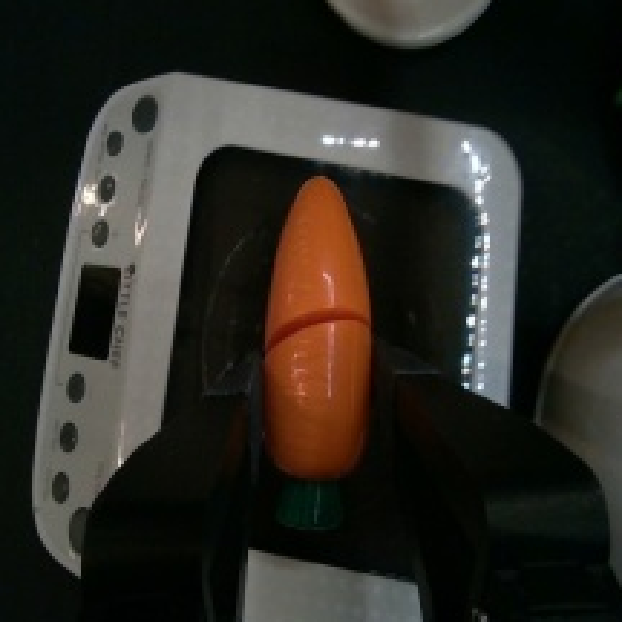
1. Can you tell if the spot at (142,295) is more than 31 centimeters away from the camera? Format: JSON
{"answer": false}
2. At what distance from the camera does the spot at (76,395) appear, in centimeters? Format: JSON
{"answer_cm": 18.1}
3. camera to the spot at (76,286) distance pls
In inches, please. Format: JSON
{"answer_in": 7.4}
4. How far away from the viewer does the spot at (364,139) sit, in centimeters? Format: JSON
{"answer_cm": 18.7}
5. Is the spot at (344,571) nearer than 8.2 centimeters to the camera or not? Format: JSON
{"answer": false}
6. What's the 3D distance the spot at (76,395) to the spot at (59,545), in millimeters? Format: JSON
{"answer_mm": 44}
